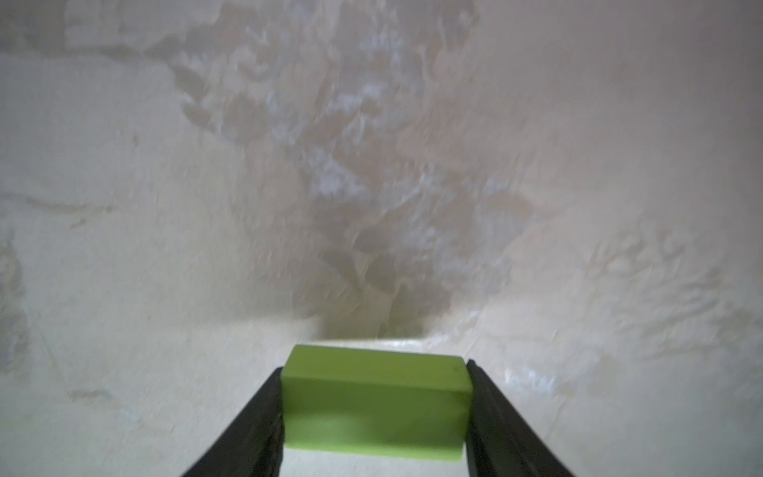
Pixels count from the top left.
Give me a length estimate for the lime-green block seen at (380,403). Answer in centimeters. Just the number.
5.8
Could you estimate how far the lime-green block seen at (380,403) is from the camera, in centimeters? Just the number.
8.3
